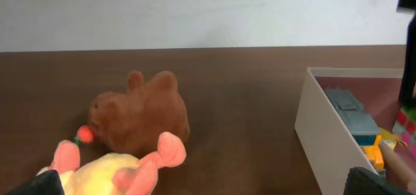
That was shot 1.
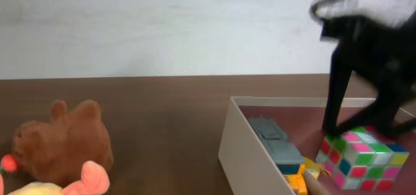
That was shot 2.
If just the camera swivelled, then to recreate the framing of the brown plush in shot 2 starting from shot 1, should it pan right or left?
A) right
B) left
A
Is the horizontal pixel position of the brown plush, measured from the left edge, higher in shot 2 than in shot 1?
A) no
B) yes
A
